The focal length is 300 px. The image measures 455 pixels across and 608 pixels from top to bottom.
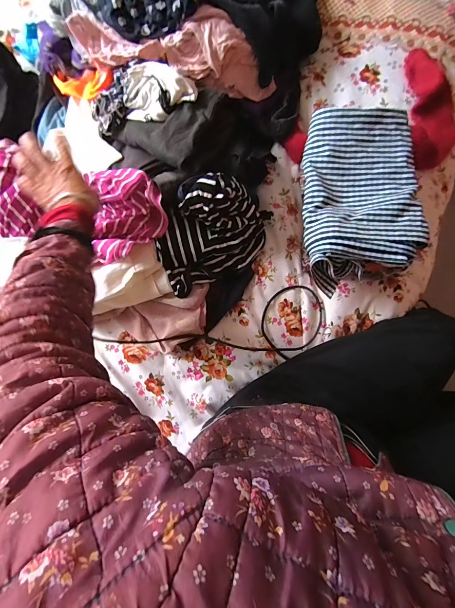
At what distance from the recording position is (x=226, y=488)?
0.15 metres

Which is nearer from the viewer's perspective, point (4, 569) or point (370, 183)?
point (4, 569)

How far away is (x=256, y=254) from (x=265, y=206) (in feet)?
0.32

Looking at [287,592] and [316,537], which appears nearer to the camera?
[287,592]

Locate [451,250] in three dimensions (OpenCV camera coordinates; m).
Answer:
(0.755, -0.181, 1.002)

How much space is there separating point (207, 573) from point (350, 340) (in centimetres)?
46.6

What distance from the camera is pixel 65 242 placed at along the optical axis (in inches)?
13.55

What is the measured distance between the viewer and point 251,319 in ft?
1.86

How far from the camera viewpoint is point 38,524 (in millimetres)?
140

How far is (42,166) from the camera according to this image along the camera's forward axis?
42.5cm

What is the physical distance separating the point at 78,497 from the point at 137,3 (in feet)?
2.19

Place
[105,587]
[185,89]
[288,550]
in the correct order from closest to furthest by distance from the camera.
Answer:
[105,587] → [288,550] → [185,89]

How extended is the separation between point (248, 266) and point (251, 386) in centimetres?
22.2

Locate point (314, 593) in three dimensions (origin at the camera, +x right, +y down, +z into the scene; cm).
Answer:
(3.6, 11.9, 12.2)

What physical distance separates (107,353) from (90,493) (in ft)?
1.40

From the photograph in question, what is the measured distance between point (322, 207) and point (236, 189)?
14.7 centimetres

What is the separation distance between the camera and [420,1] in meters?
0.57

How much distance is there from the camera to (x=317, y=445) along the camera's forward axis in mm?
363

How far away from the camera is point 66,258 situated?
0.33 meters

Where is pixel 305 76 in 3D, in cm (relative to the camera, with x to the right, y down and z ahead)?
(15.7, -45.5, 59.7)

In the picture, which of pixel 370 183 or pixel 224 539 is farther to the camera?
pixel 370 183

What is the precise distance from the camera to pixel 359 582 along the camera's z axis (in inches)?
5.17

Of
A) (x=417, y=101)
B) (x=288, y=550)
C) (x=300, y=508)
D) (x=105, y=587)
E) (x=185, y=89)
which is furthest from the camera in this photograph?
(x=417, y=101)
